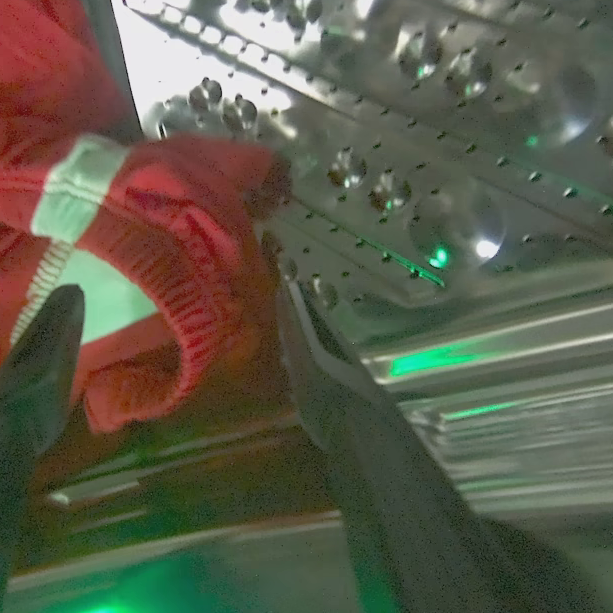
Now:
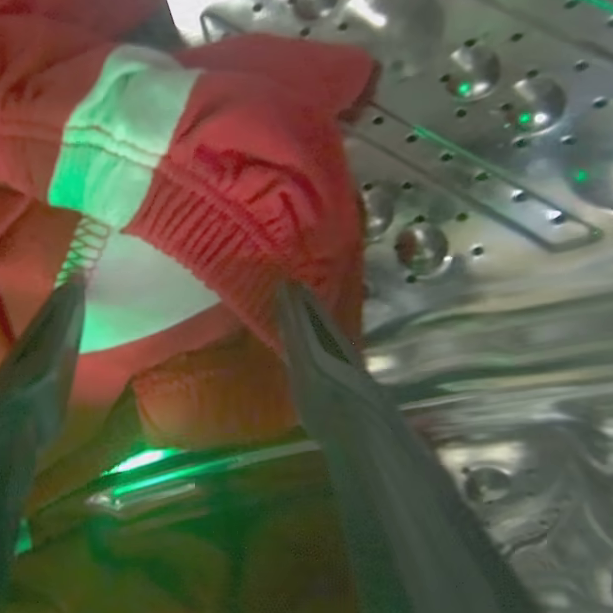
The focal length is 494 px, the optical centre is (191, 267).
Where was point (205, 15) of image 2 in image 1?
[162, 123]
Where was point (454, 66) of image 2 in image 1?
[337, 165]
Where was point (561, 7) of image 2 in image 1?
[405, 126]
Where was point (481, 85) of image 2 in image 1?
[355, 179]
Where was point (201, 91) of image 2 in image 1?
[141, 169]
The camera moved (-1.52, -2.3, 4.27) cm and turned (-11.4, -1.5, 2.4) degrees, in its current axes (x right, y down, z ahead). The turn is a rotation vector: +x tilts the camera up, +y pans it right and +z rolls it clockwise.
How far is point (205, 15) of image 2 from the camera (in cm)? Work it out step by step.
In image 1: (162, 123)
Lens distortion: small
Without the rotation = (162, 123) rotated by (11.4, 1.5, -2.4) degrees = (164, 10)
Shift in x = 164 - 205 = -41 px
Pixels from centre = 164 - 191 = -27 px
Depth = (focal length × move right - pixels from centre × move ahead) / shift = (494 × (-1.52) - (-27) × 4.27) / (-41) = (-750.88 - (-115.29)) / (-41) = -635.59 / (-41) = 15.5 cm
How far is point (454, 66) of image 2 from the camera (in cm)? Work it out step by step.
In image 1: (337, 165)
Lens distortion: small
Without the rotation = (337, 165) rotated by (11.4, 1.5, -2.4) degrees = (354, 48)
Shift in x = 354 - 454 = -100 px
Pixels from centre = 354 - 191 = 163 px
Depth = (focal length × move right - pixels from centre × move ahead) / shift = (494 × (-1.52) - 163 × 4.27) / (-100) = (-750.88 - 696.01) / (-100) = -1446.89 / (-100) = 14.5 cm
